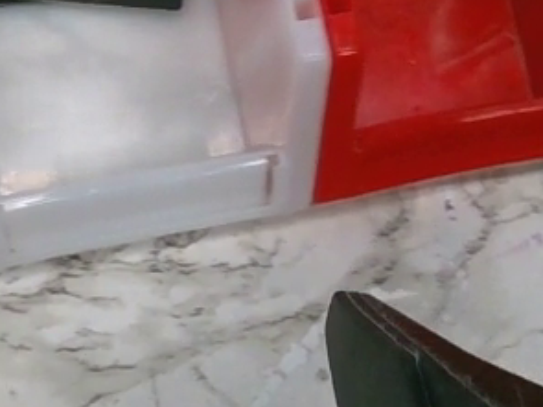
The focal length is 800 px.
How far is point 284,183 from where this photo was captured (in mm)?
274

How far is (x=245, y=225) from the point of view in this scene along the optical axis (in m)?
0.311

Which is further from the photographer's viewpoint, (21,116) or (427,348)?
(21,116)

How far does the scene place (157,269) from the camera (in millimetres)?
301

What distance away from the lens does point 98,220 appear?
0.260 meters

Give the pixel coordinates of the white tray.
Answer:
(124, 192)

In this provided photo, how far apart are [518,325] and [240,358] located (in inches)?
4.45

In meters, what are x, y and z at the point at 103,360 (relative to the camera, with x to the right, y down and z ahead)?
(-0.063, 0.059, 0.292)

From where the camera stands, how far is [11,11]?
0.964ft

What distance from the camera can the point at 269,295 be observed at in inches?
12.25

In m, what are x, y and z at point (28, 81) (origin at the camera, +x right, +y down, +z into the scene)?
(-0.093, -0.046, 0.293)

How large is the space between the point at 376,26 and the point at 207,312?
13.2cm

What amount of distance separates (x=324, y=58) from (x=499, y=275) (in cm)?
13.9

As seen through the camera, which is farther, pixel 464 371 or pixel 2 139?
pixel 2 139

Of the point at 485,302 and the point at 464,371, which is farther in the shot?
the point at 485,302

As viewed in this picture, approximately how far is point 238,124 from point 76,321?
3.85 inches

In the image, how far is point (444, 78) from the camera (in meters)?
0.335

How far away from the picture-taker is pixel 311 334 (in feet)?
1.030
